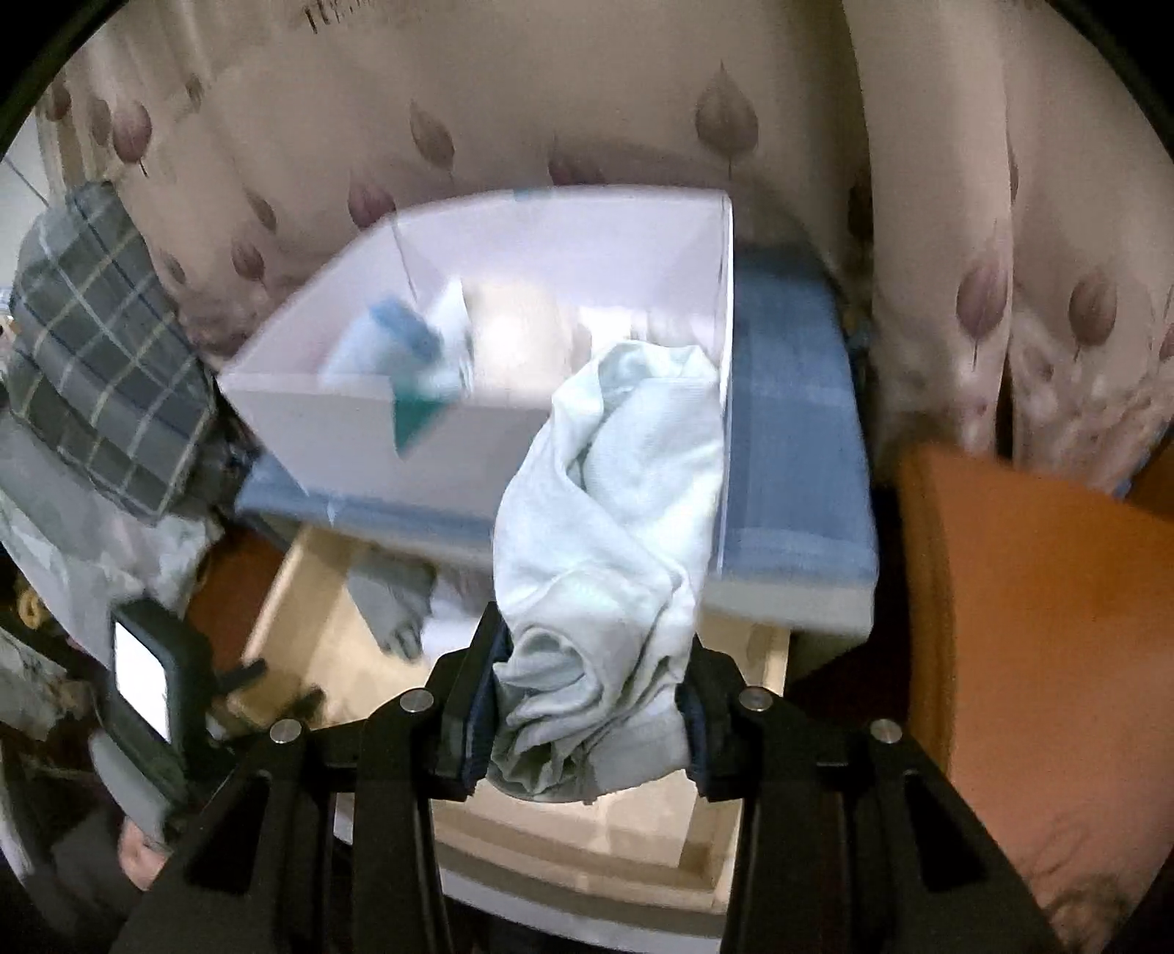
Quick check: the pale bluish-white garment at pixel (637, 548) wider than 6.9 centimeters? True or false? false
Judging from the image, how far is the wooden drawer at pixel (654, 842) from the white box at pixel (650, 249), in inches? 17.5 inches
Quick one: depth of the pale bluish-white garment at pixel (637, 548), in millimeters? 85 millimeters
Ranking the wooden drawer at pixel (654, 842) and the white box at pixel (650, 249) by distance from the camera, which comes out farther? the white box
